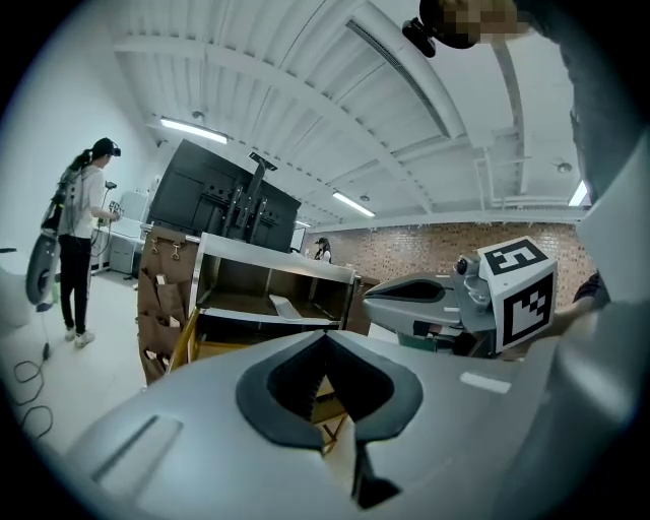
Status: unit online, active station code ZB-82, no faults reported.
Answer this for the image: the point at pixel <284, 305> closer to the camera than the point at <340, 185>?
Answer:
yes
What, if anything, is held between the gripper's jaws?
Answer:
The gripper doesn't appear to be holding anything.
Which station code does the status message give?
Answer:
The station code is ZB-82.
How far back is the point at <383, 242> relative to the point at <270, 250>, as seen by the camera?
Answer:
~3.36 metres
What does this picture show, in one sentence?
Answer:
It shows a fisheye view from a gripper in a white-ceilinged workspace, with people, a shelf-like unit and a large screen in the background.
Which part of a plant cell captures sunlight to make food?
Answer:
The chloroplast
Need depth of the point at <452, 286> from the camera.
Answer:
~0.13 metres
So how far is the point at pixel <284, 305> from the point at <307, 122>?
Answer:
~2.38 metres
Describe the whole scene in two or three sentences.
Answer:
A wide fisheye view shows a bright indoor room with a white ribbed ceiling, strip lights and a brick-patterned far wall. A grey gripper with black jaws fills the foreground, and a second device with black-and-white square markers is on the right. Behind them are a shelf-like unit, a large dark screen on a stand, and a person in a white top and dark cap standing on the left.
